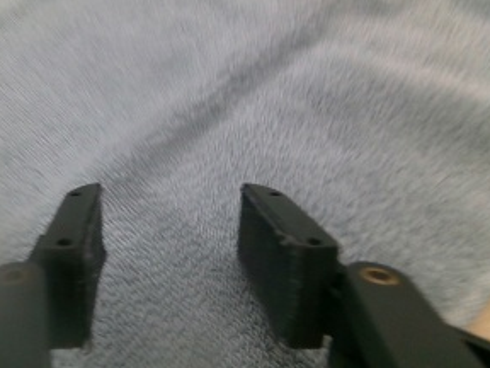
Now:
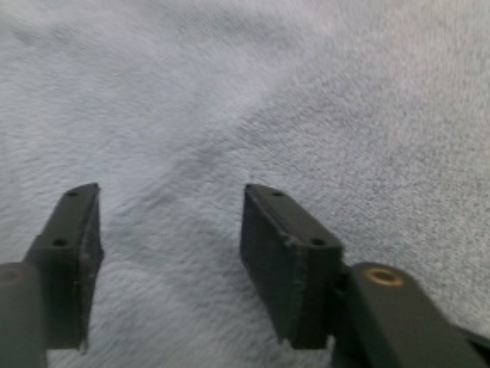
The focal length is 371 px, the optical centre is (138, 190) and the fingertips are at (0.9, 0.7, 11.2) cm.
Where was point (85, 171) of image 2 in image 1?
[79, 169]
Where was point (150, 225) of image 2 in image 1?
[151, 225]
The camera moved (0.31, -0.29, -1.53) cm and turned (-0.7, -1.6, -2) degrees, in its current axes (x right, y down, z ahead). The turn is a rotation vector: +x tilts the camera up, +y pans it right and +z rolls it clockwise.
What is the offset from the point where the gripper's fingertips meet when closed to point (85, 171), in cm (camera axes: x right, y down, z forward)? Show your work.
Match in image 1: (79, 169)
Lens distortion: small
With the camera's turn undone = (79, 169) rotated by (0.7, 1.6, 2) degrees = (90, 163)
Shift in y = 163 - 171 = -8 px, too small to triangulate
Depth by eye ≈ 16.3 cm
Right of the camera = (x - centre x) * depth / focal length = (85 - 138) * 16.3 / 371 = -2.3 cm
Down from the camera = (y - centre y) * depth / focal length = (171 - 190) * 16.3 / 371 = -0.8 cm
Offset = (right, down, depth) - fingertips = (-2.3, -0.8, 16.3) - (0.9, 0.7, 11.2) = (-3.2, -1.5, 5.1) cm
Between the fingers? no
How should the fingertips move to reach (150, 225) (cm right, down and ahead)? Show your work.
Match in image 1: (151, 225)
Lens distortion: small
With the camera's turn undone = (151, 225) rotated by (0.7, 1.6, 2) degrees = (160, 221)
Shift in x = 160 - 150 = 10 px
Pixels from centre = 160 - 138 = 22 px
Depth = (focal length * move right - pixels from centre * move ahead) / shift = (371 * 0.31 - 22 * (-1.53)) / 10 = (115.01 - (-33.66)) / 10 = 148.67 / 10 = 14.9 cm
Right of the camera = (x - centre x) * depth / focal length = (150 - 138) * 14.9 / 371 = 0.5 cm
Down from the camera = (y - centre y) * depth / focal length = (225 - 190) * 14.9 / 371 = 1.4 cm
Offset = (right, down, depth) - fingertips = (0.5, 1.4, 14.9) - (0.9, 0.7, 11.2) = (-0.4, 0.7, 3.7) cm
Between the fingers? no
